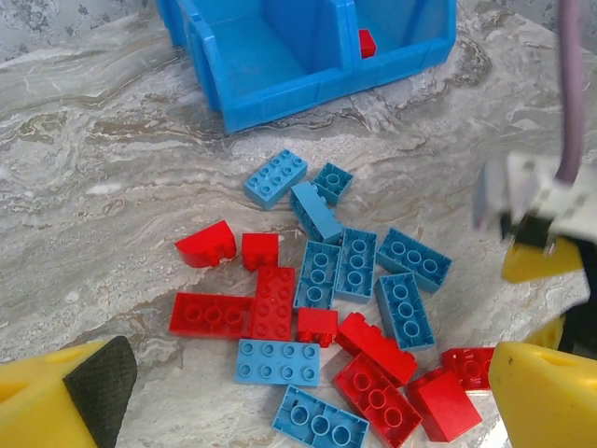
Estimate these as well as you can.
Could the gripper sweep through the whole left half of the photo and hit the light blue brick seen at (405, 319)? no
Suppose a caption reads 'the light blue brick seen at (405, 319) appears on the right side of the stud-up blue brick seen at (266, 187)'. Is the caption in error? no
